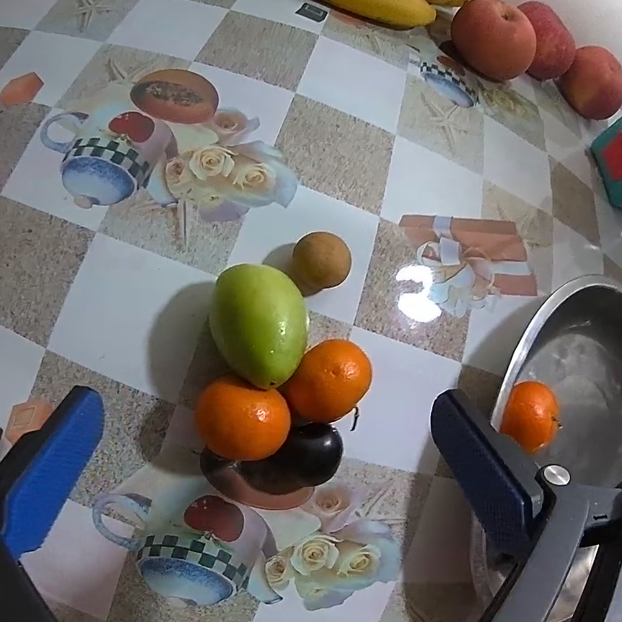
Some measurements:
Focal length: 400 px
Query: Using the usual image convention with the origin at the top-left corner, which has a smaller row index: the green oval fruit located at 258,315 or the dark fruit located at 309,457?
a) the green oval fruit
b) the dark fruit
Result: a
Query: To push the steel bowl located at 591,341 off the nearer of the photo's left and right edges, which side of it do I poke, right or left?
a) right
b) left
Result: b
Query: If you push the steel bowl located at 591,341 toward the centre of the photo, on which side of it are you, right or left?
a) right
b) left
Result: a
